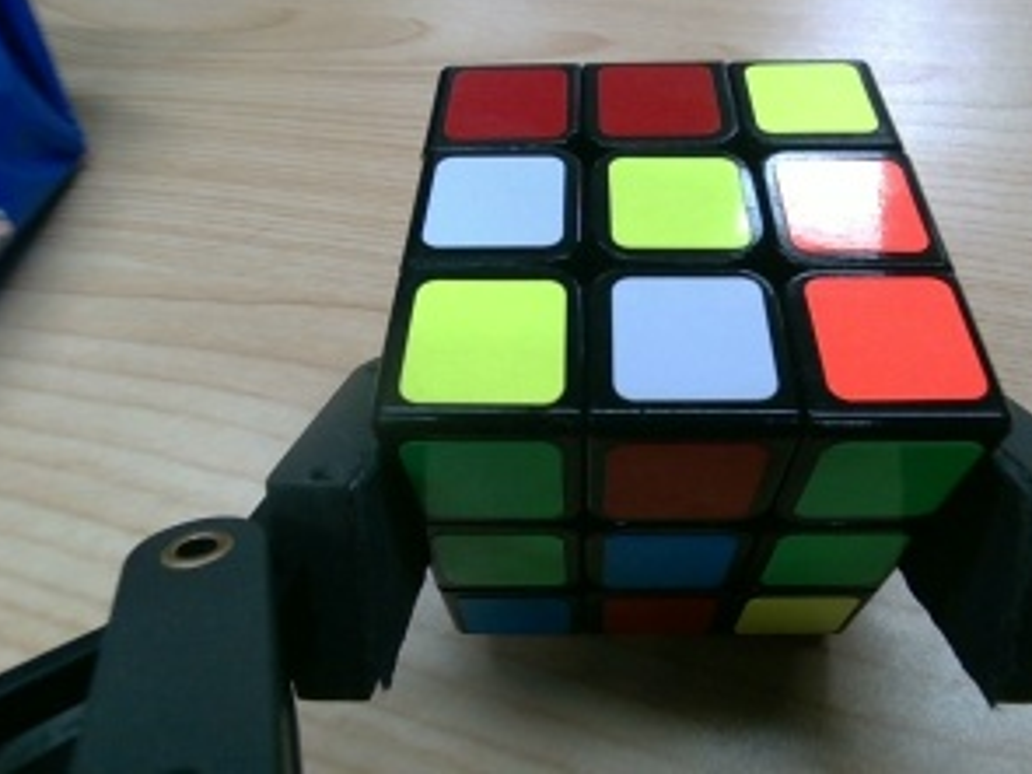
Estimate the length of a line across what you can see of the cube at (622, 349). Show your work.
Real size ≈ 5.0 cm
Edges: (385, 354), (979, 343)
Size in pixels = √((979 − 385)² + (354 − 343)²) = 594 px
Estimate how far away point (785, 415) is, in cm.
6.0
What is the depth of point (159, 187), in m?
0.175
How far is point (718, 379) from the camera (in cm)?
6.2
